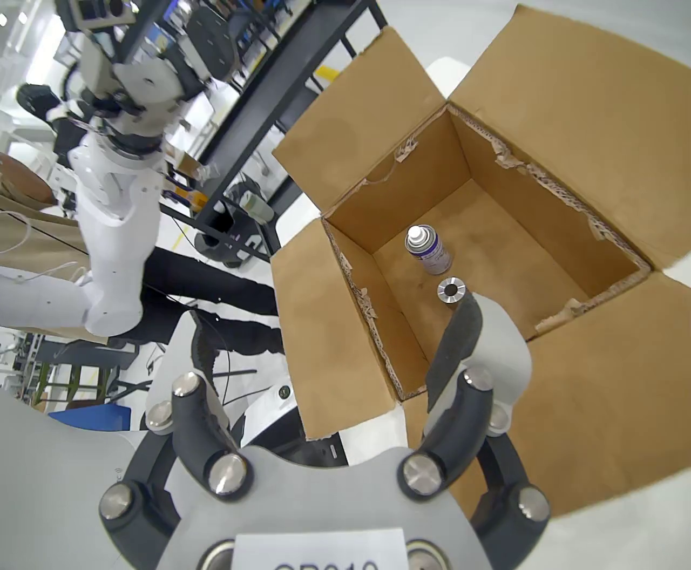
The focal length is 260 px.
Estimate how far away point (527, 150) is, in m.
0.25
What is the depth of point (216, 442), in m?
0.07
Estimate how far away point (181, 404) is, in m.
0.07
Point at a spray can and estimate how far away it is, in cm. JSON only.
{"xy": [426, 251], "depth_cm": 36.4}
